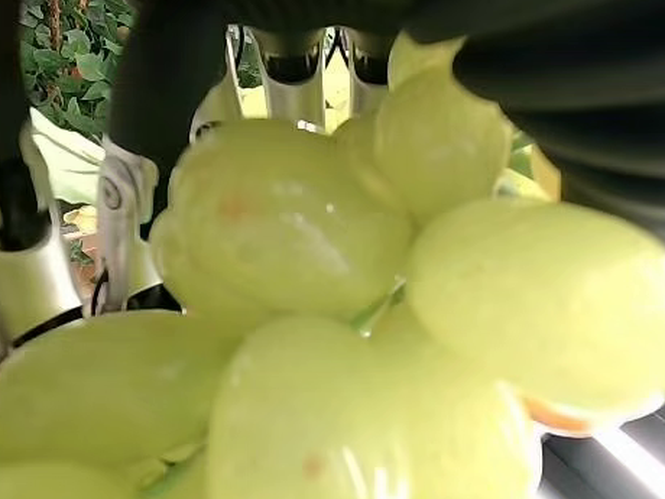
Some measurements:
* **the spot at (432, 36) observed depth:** 2.2 inches
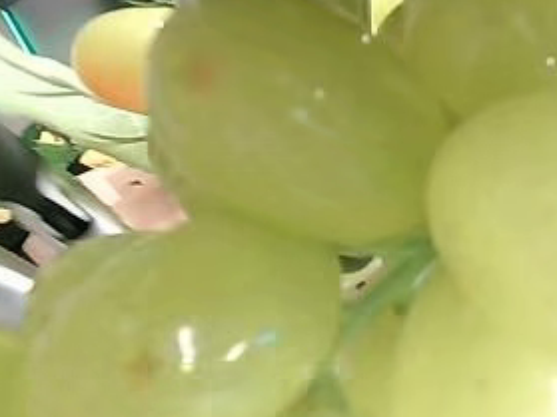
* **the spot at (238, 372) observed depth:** 2.6 inches
